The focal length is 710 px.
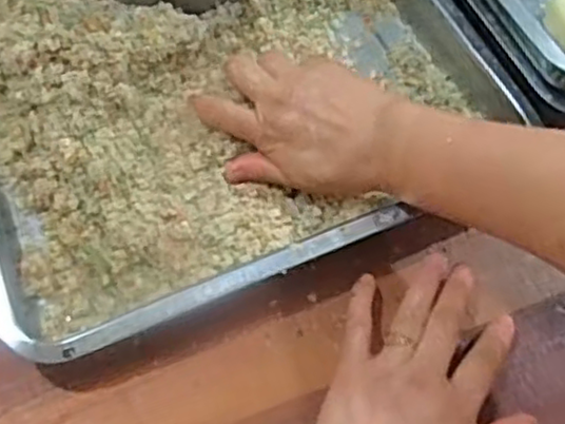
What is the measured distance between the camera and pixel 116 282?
47.4 centimetres

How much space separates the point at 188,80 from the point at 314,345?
0.21 meters

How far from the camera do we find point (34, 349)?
1.367ft

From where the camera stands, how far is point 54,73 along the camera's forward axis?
1.630 ft

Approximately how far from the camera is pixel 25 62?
497mm

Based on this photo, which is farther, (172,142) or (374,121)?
(172,142)

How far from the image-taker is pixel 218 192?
0.50 m

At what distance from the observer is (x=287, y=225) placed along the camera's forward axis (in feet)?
1.57

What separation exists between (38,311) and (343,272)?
20.4 centimetres

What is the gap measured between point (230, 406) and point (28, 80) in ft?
0.88

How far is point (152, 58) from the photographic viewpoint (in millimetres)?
509

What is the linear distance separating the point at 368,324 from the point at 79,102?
0.25m

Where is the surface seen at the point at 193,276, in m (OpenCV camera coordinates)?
(-0.059, 0.041, 0.469)

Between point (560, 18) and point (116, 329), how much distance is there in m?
0.39

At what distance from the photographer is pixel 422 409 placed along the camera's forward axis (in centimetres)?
43.6

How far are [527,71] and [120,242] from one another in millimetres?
318

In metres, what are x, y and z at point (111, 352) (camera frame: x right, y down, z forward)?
(-0.111, 0.090, 0.464)

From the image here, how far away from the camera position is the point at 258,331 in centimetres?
48.5

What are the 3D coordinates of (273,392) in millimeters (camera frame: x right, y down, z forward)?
(-8, 113, 473)
